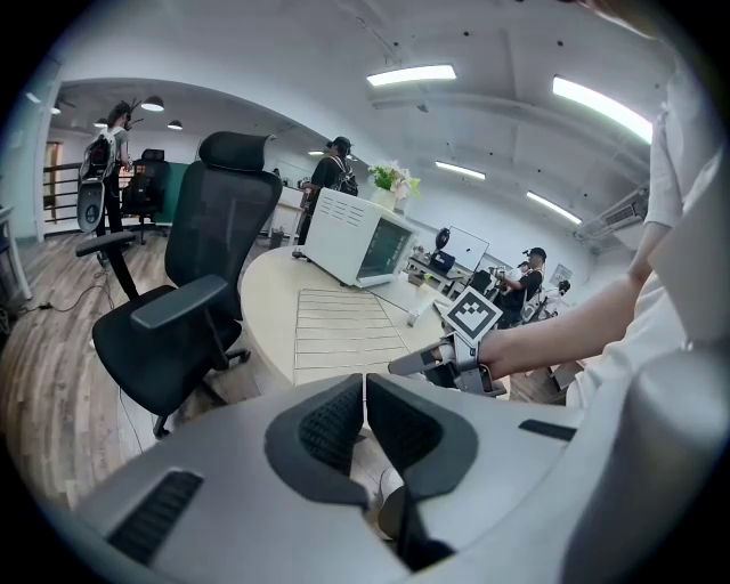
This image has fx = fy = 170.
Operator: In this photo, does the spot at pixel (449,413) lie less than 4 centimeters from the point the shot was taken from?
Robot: Nope.
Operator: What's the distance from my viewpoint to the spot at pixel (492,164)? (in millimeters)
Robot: It's about 2819 millimeters away.
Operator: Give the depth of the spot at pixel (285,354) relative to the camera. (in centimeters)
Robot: I'd estimate 25.9 centimeters.
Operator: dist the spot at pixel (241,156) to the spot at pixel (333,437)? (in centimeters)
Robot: About 78.5 centimeters, straight-line.
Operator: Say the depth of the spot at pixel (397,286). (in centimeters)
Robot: Around 78.5 centimeters.
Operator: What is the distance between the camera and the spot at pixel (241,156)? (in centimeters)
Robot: Approximately 43.8 centimeters.
